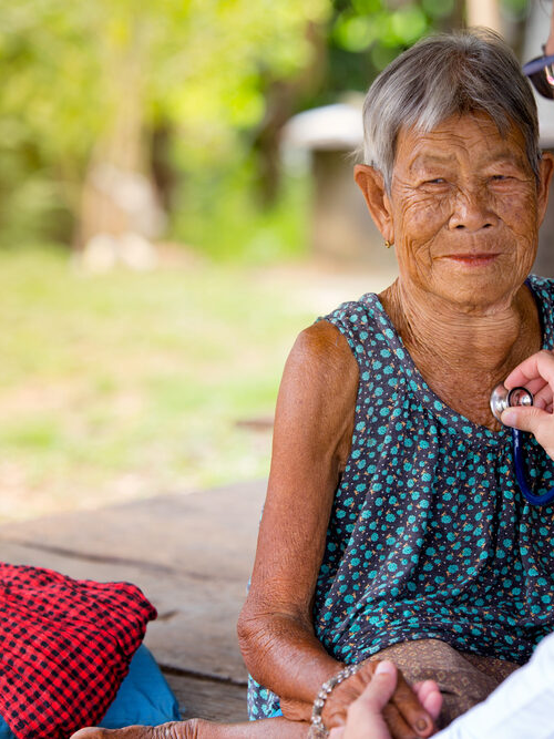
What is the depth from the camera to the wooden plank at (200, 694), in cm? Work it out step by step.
Edge pixels: (166, 679), (246, 690)
Real size across the view ≈ 19.8 cm
Size in the image = sqrt((246 - 166)^2 + (690 - 679)^2) = 81 px
Focal length ≈ 1030 px
Distance from the camera = focal length * real size / size in the image = 1030 * 19.8 / 81 = 251.8 cm
